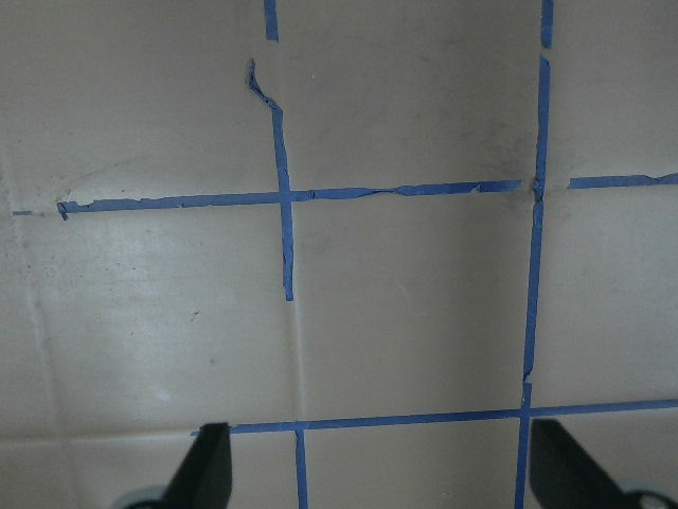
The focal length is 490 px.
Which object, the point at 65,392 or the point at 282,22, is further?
the point at 65,392

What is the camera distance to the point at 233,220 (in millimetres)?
455

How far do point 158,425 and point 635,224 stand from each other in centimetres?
51.6

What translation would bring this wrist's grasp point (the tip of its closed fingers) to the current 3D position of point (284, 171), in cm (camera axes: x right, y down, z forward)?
(-6.6, -13.3, 28.7)

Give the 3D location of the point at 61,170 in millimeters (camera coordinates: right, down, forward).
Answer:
(-255, -73, 440)

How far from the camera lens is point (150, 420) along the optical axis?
502 millimetres

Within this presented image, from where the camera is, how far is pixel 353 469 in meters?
0.53

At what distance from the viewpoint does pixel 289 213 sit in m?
0.46

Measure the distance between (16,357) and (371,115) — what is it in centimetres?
41.8

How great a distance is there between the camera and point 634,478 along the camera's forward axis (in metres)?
0.54

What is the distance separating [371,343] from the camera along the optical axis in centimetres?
49.0

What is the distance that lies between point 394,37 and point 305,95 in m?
0.09

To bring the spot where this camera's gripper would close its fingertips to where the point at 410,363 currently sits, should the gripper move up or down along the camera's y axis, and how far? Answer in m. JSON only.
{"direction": "down", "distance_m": 0.053}

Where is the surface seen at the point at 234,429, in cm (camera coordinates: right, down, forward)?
(-11.5, 18.6, 50.9)

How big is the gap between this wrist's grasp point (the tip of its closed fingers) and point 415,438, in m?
0.39

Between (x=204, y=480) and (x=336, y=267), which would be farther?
(x=336, y=267)

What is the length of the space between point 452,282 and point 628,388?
0.23 metres

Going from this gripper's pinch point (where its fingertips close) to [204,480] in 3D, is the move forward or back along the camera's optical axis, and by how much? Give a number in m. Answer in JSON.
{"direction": "back", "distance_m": 0.042}

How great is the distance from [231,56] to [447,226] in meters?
0.25

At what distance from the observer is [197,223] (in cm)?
45.5

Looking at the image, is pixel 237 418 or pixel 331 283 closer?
pixel 331 283

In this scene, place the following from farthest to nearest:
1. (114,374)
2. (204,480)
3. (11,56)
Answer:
(114,374), (11,56), (204,480)

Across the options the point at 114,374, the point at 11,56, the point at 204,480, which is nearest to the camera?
the point at 204,480

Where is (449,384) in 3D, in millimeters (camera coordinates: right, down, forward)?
(107, 137, 504)

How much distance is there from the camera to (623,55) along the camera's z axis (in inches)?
17.04

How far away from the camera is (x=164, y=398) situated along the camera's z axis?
0.50m
